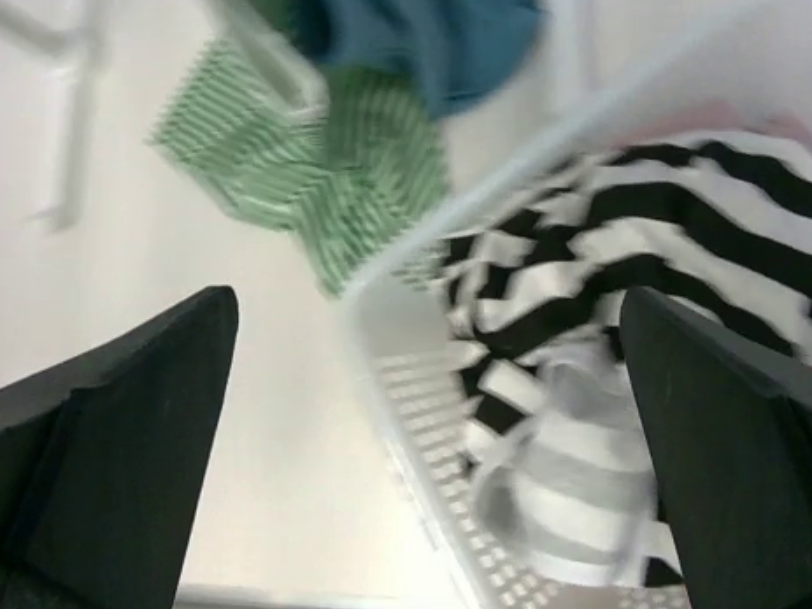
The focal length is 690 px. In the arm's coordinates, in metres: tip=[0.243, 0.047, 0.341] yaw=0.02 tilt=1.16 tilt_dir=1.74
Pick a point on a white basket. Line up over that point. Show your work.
White basket: pixel (804, 51)
Spot straight below the gripper: (573, 351)
Gap right in the picture ≈ 0.134 m
Gap up in the picture ≈ 0.169 m
Picture right, in the arm's axes = (cos(yaw), sin(yaw)) = (cos(0.02), sin(0.02)) = (1.000, 0.020)
Picture up, in the arm's axes = (-sin(yaw), cos(yaw)) = (-0.020, 1.000)
Move = gap right × picture right + gap up × picture up = 0.134 × (1.000, 0.020) + 0.169 × (-0.020, 1.000) = (0.131, 0.172) m
Target = tip + move = (0.243, 0.047) + (0.131, 0.172) = (0.374, 0.219) m
Distance to move = √(0.131² + 0.172²) = 0.216 m
Lined up to begin with (within 0.02 m)? 0.216 ≥ 0.02, so no
